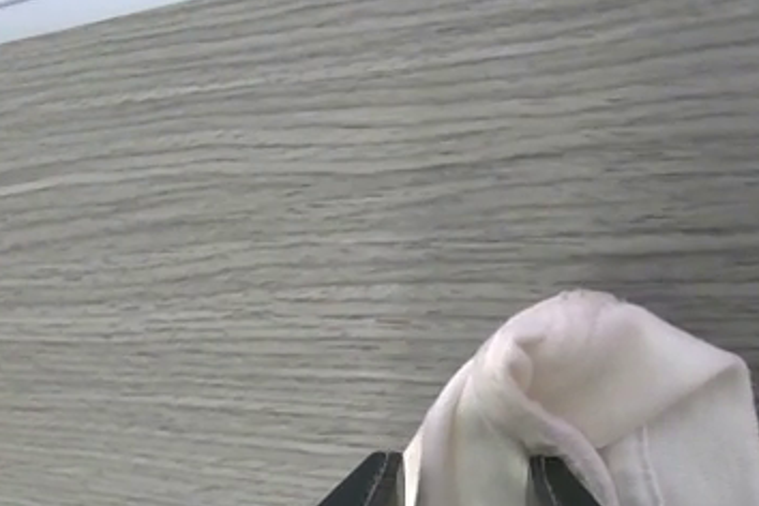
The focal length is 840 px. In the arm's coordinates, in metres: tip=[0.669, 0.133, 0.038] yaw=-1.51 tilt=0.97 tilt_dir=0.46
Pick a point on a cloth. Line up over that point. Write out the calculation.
Cloth: pixel (590, 380)
Spot straight below the gripper: (463, 468)
Offset right in the image ≈ 0.024 m
Offset up in the image ≈ 0.016 m
Image right, in the arm's axes = (cos(yaw), sin(yaw)) = (cos(-1.51), sin(-1.51)) = (0.061, -0.998)
Image up, in the arm's axes = (-sin(yaw), cos(yaw)) = (0.998, 0.061)
Move = offset right · image right + offset up · image up = 0.024 · (0.061, -0.998) + 0.016 · (0.998, 0.061) = (0.017, -0.023) m
New position = tip + move = (0.669, 0.133) + (0.017, -0.023) = (0.686, 0.110) m
Length of the move = √(0.017² + (-0.023)²) = 0.029 m
Lined up before moving (within 0.02 m)? 0.029 ≥ 0.02, so no
